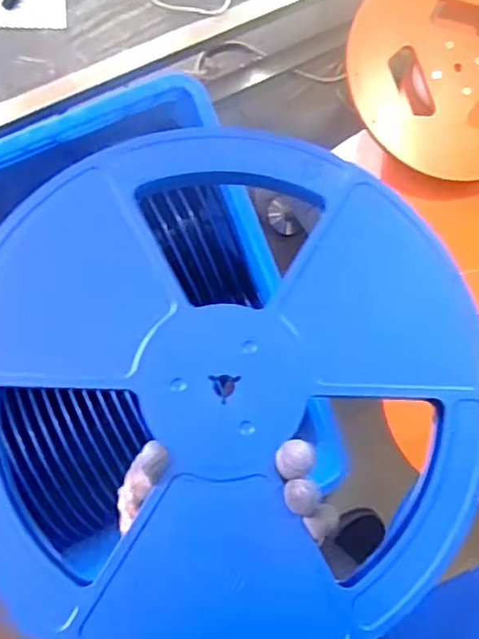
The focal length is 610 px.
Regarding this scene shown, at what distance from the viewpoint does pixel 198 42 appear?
803 millimetres

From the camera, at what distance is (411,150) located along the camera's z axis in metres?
0.74

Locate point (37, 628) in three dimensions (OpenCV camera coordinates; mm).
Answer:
(-109, 166, 336)

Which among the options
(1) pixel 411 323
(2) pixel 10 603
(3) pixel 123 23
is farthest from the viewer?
(3) pixel 123 23

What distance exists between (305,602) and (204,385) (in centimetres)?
13.5

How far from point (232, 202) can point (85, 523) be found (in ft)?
0.71

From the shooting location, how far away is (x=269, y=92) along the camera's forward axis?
1274 mm

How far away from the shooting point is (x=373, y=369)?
1.223 ft

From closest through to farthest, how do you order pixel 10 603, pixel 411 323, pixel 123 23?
pixel 10 603, pixel 411 323, pixel 123 23

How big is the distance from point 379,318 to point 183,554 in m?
0.18

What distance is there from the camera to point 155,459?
354 millimetres

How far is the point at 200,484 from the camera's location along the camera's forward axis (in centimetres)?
35.4

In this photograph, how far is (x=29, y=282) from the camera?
0.37 meters

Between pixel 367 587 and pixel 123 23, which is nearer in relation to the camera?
pixel 367 587

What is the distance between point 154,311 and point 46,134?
1.372ft

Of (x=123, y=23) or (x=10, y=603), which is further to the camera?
(x=123, y=23)

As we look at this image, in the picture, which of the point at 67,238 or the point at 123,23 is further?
the point at 123,23

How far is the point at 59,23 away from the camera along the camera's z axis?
0.77 meters

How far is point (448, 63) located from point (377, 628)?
65.6 cm

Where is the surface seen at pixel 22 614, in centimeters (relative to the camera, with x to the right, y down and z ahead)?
(-11.7, 16.0, 33.8)

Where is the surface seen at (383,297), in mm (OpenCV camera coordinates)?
(89, -14, 377)

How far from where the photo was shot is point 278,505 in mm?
355

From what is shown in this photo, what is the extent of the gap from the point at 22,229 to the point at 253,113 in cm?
100.2
